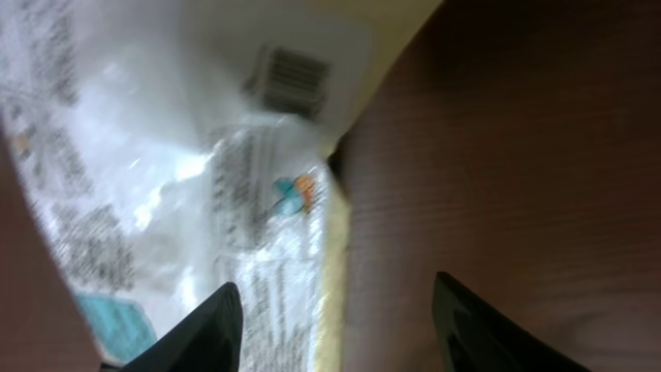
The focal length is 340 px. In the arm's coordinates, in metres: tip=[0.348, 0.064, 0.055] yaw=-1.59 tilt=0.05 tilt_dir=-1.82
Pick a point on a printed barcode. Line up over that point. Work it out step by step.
Printed barcode: pixel (296, 73)
Going straight down, the gripper lands at: (320, 199)
Offset right in the picture ≈ -0.009 m
Offset up in the picture ≈ 0.056 m
Picture right, in the arm's axes = (cos(yaw), sin(yaw)) = (cos(-1.59), sin(-1.59)) = (-0.019, -1.000)
Picture up, in the arm's axes = (-sin(yaw), cos(yaw)) = (1.000, -0.019)
Move = offset right × picture right + offset up × picture up = -0.009 × (-0.019, -1.000) + 0.056 × (1.000, -0.019) = (0.056, 0.008) m
Goal = tip + move = (0.348, 0.064) + (0.056, 0.008) = (0.404, 0.072) m
Length of the move = √(0.056² + 0.008²) = 0.057 m
Lined up before the move (within 0.02 m)? 0.057 ≥ 0.02, so no
